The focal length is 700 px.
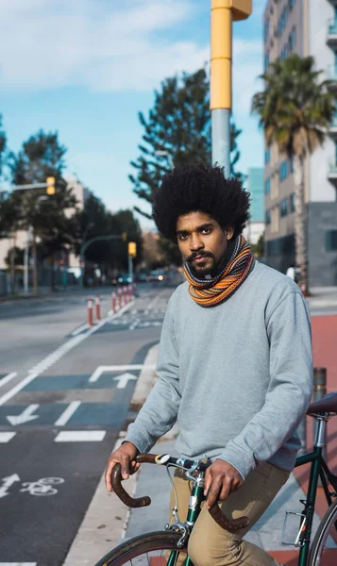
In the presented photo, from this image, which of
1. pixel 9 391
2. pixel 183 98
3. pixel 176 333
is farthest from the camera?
pixel 183 98

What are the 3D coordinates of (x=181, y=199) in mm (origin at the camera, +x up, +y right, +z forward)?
(283, 45, 2354)

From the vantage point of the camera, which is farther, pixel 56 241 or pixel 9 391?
pixel 56 241

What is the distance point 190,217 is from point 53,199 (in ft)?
201

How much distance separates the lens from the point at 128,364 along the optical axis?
40.7ft

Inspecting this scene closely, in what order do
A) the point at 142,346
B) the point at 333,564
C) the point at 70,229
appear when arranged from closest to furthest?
the point at 333,564 < the point at 142,346 < the point at 70,229

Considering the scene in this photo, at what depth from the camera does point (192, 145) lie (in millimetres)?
50406

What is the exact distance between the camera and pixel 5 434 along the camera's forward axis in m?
7.33

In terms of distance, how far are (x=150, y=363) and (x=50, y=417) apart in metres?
4.15

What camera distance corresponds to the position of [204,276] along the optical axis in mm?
2285

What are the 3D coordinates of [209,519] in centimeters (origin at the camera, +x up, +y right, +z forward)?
(-69, 12, 203)

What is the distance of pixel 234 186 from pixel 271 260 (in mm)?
55965

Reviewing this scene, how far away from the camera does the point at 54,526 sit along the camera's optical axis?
4660mm

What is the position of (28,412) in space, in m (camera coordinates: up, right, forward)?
(-1.57, -1.69, 8.44)

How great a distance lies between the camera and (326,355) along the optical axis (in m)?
11.5

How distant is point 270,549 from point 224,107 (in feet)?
12.0

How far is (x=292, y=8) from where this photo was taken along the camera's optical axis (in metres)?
48.0

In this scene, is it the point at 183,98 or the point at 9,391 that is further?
the point at 183,98

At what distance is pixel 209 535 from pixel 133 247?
2055 inches

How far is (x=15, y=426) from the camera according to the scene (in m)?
7.68

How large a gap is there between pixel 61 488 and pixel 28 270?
2559 inches

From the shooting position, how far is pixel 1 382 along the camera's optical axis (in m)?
10.7
